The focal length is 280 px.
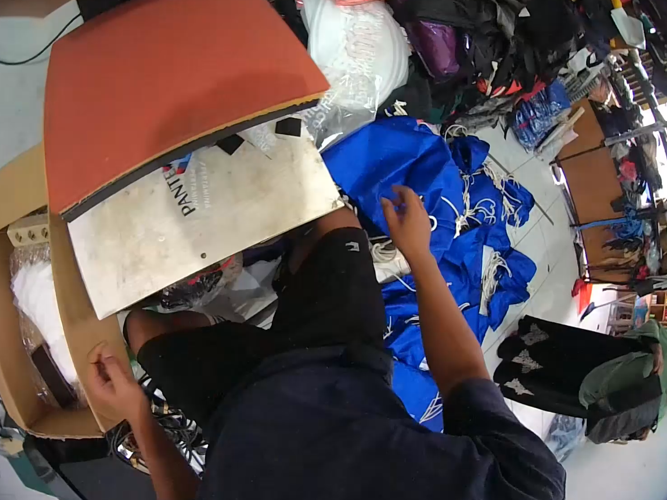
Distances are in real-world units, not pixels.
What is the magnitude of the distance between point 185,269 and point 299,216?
19.9cm

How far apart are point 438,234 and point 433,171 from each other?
0.529ft

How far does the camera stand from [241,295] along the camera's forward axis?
3.321ft

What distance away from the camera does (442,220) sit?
2.161 feet

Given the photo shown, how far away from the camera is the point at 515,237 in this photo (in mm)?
1513

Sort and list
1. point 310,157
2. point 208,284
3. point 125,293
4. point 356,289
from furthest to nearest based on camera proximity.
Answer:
point 208,284
point 356,289
point 310,157
point 125,293

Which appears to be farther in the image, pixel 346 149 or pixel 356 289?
pixel 346 149

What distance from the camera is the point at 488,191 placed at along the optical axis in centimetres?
126.3

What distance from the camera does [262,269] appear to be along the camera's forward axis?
985 mm

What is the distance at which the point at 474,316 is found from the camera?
50.07 inches

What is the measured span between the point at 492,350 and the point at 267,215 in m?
1.54

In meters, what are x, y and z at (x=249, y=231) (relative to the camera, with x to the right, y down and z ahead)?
(-0.129, -0.029, 0.415)

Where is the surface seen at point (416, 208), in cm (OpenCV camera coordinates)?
(15.1, -7.6, 48.4)

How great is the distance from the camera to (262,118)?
1.014 feet

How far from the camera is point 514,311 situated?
1.45m

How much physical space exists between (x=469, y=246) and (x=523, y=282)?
726mm

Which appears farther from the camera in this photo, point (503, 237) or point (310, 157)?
point (503, 237)

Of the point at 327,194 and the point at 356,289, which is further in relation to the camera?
the point at 356,289

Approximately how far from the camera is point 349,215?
684 millimetres

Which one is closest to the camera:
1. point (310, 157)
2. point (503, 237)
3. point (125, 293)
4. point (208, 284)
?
point (125, 293)

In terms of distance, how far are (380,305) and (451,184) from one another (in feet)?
1.33

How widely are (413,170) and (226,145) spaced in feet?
1.45

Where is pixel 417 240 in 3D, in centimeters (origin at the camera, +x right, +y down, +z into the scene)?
(14.3, -1.7, 45.8)
